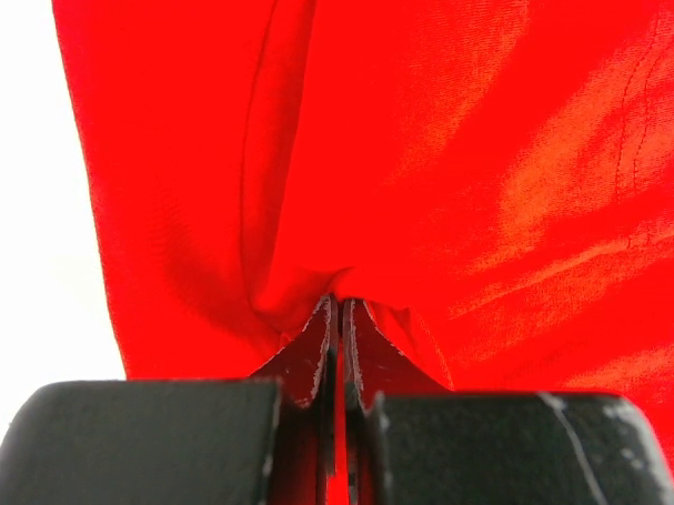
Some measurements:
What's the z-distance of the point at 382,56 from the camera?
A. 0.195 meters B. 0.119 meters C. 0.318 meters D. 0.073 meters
B.

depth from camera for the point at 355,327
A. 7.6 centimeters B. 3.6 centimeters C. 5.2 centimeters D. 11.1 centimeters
D.

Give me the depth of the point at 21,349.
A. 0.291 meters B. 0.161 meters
B.

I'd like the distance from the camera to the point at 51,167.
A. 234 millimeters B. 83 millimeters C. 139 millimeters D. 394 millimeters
C.

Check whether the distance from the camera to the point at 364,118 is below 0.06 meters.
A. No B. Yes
A.

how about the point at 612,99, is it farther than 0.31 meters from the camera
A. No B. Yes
A.

